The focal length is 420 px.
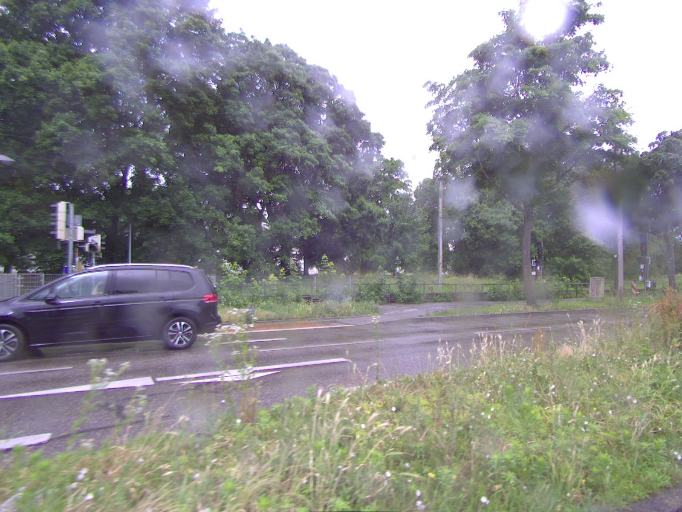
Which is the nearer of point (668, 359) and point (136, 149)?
point (668, 359)

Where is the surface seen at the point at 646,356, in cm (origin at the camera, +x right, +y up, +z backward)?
(404, -128, -540)

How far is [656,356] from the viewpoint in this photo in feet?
17.1

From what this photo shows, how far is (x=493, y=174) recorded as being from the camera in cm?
1733

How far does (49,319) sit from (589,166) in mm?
20189

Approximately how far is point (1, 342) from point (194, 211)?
1865 cm

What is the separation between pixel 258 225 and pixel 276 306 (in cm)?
1485

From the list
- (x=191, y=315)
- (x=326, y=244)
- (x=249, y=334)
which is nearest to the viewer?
(x=191, y=315)

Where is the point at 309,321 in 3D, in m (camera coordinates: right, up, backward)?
(-1.05, -2.09, -14.14)

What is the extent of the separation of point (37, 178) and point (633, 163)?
31257 mm

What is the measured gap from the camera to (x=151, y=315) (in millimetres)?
8229

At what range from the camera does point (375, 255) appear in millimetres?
56872

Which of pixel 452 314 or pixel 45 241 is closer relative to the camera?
pixel 452 314

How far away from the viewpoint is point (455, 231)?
131 feet

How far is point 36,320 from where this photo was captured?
24.4 ft

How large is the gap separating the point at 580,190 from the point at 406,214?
59.9 ft

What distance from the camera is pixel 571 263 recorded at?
132 feet

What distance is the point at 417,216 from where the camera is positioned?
1507 inches

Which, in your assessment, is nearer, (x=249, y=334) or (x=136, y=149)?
(x=249, y=334)

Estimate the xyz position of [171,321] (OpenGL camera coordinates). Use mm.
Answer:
(-3337, -1241, -8420)

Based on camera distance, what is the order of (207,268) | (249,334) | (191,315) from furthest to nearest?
(207,268) → (249,334) → (191,315)

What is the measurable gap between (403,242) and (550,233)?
15.8 meters

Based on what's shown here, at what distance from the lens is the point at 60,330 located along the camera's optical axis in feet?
25.0
